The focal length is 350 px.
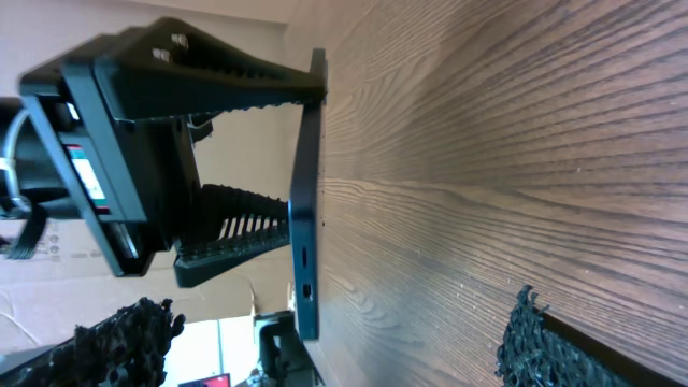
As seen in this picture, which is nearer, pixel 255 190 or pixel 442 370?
pixel 442 370

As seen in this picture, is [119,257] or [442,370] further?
[442,370]

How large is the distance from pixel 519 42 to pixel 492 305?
0.187 m

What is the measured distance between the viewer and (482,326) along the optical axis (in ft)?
0.895

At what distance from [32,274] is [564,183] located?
905mm

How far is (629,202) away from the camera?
172 mm

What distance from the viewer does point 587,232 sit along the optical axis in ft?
0.629

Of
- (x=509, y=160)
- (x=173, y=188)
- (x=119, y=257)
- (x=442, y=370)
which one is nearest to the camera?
(x=119, y=257)

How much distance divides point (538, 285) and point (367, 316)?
29.3 cm

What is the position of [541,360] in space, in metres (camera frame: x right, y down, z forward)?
(0.047, 0.039, 0.080)

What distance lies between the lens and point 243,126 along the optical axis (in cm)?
92.7

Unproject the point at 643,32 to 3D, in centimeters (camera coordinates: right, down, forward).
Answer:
(14.3, -7.5, 16.3)

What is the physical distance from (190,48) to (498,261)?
237 millimetres

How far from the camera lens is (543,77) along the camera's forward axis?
21.2 cm

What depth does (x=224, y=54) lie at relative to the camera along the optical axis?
0.503 feet

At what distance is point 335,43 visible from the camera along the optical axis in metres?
0.531

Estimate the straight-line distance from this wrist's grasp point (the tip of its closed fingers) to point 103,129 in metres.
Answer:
0.104

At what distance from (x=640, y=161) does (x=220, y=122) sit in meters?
0.886

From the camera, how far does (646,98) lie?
0.534 ft

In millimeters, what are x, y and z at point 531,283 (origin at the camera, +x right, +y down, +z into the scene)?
(125, 60, 227)

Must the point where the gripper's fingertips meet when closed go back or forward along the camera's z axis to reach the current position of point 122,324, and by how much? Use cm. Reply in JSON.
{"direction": "back", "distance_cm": 2.1}

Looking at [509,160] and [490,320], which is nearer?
[509,160]

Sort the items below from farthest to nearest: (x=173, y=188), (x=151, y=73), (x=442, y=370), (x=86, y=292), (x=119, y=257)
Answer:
(x=86, y=292) → (x=442, y=370) → (x=173, y=188) → (x=119, y=257) → (x=151, y=73)

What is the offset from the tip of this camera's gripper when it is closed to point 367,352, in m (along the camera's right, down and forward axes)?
(0.037, 0.189, 0.391)

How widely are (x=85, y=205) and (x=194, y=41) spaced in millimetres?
82

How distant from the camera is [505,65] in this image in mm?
237

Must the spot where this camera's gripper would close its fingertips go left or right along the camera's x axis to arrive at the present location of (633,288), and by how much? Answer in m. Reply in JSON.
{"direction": "right", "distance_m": 0.146}
